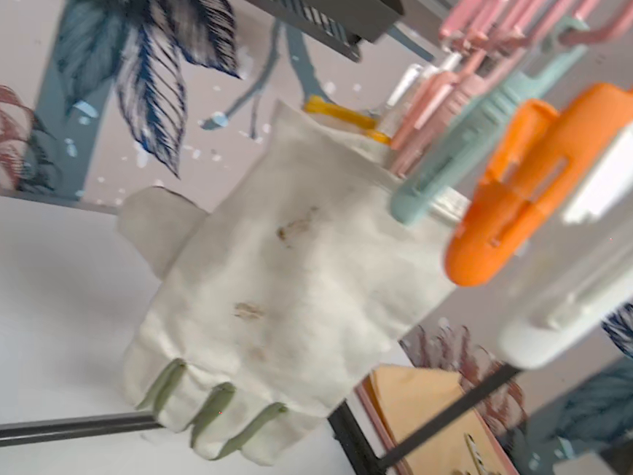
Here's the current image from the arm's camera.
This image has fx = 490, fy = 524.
[request] Can you tell if the surface at 88,284 is closer to the camera than the surface at 488,449?
[reply] Yes
[request] Can you tell if the surface at 405,403 is closer to the camera than the surface at 314,406?
[reply] No
[request] Can you tell if the surface at 313,352 is closer to the camera than the surface at 184,71?
[reply] Yes
[request] Along the viewing direction, how far away is the surface at 511,457? [centimetres]
[reply] 82.5
[request] Estimate, in the real 3D scene, the distance from the surface at 313,352 to the surface at 314,406. [centimetres]
[reply] 4.5
[request] Distance between the surface at 184,71 and the surface at 405,403 please
[centimetres]
[reply] 53.2
